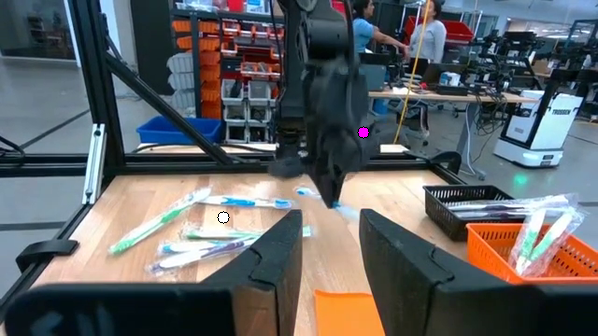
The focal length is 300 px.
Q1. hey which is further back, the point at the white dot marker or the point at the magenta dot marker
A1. The point at the white dot marker

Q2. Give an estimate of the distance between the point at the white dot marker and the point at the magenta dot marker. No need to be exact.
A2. Approximately 271 millimeters

